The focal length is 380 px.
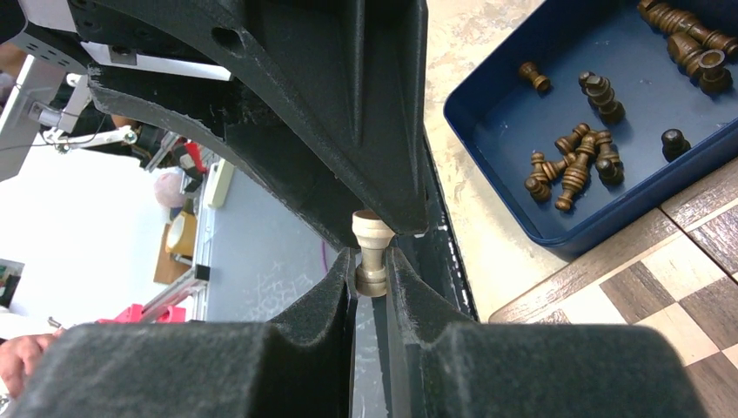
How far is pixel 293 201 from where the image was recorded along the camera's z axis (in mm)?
155

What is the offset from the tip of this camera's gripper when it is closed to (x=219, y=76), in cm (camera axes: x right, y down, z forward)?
(-6.1, -7.1, 0.0)

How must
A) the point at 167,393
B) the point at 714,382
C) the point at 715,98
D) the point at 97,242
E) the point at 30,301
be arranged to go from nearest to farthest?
the point at 167,393, the point at 714,382, the point at 715,98, the point at 30,301, the point at 97,242

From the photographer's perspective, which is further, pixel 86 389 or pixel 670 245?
pixel 670 245

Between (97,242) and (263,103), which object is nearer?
(263,103)

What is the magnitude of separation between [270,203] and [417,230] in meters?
0.551

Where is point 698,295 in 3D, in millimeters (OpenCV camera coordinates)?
(187, 47, 217)

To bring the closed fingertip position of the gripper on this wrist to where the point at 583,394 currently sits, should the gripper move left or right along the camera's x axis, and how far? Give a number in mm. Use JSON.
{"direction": "right", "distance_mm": 18}

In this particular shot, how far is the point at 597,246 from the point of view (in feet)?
0.861

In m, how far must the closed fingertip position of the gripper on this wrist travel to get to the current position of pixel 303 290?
0.377

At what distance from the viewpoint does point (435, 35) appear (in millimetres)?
495

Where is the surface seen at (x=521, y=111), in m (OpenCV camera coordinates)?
(0.141, -0.101, 0.365)

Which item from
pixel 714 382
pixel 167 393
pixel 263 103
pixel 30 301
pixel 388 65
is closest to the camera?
pixel 167 393

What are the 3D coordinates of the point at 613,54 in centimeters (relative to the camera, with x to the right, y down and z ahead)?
(20.3, -13.7, 32.0)

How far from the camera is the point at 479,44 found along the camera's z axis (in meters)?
0.436

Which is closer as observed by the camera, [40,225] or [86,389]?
[86,389]

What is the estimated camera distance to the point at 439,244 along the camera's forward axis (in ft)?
1.258

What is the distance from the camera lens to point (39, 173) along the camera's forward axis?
2247mm

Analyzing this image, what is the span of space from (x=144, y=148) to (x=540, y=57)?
1.553 metres

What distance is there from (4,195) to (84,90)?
1847 mm

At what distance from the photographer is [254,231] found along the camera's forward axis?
65.2cm

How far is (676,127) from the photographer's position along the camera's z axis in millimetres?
270

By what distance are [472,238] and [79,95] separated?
1.006 meters

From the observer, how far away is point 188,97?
5.70 inches

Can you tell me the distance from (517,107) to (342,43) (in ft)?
0.972

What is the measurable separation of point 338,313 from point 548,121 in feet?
1.065

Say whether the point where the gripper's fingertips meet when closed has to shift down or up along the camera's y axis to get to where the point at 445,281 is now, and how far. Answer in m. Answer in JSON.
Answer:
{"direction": "down", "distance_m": 0.049}
